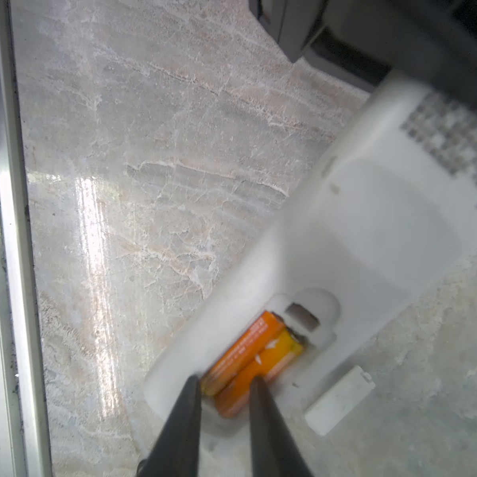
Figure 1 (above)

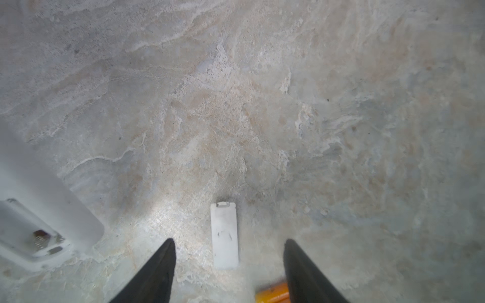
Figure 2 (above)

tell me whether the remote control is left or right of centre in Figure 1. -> right
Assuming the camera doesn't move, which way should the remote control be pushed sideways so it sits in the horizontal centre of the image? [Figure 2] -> right
